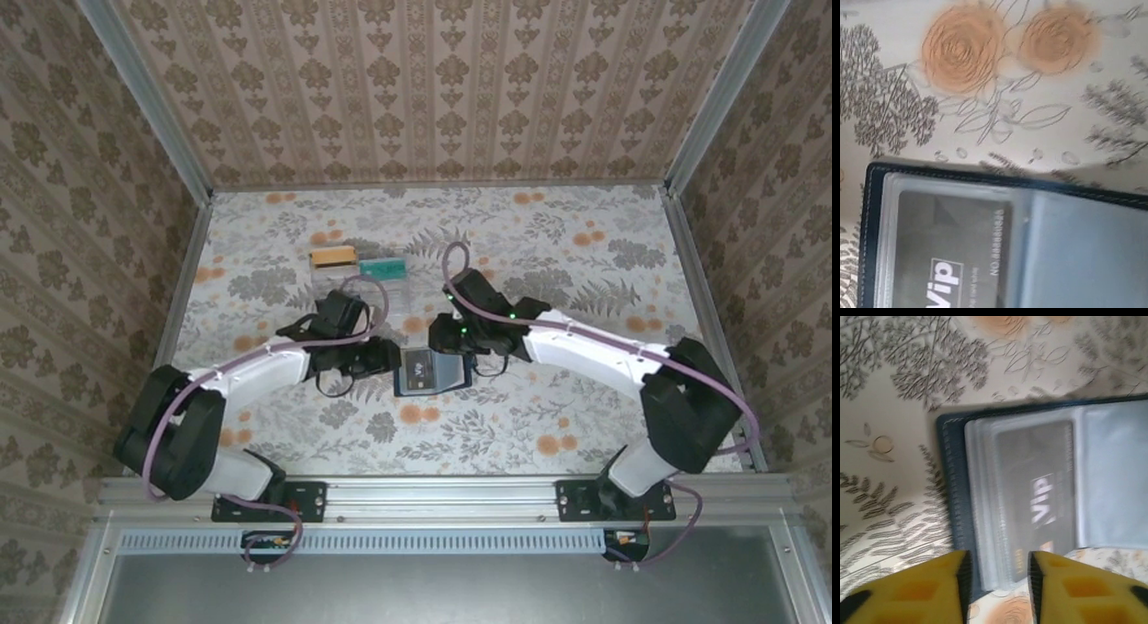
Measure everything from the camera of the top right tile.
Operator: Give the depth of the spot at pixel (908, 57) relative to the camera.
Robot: Seen from the camera, the spot at pixel (908, 57) lies at a depth of 20.7 centimetres.
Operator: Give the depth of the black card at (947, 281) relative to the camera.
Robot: Seen from the camera, the black card at (947, 281) lies at a depth of 18.6 centimetres.
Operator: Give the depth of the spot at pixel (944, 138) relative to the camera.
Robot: Seen from the camera, the spot at pixel (944, 138) lies at a depth of 20.0 centimetres.
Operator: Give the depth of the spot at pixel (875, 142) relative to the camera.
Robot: Seen from the camera, the spot at pixel (875, 142) lies at a depth of 21.2 centimetres.
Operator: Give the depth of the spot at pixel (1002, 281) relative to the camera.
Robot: Seen from the camera, the spot at pixel (1002, 281) lies at a depth of 17.8 centimetres.
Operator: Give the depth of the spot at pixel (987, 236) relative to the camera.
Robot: Seen from the camera, the spot at pixel (987, 236) lies at a depth of 18.1 centimetres.
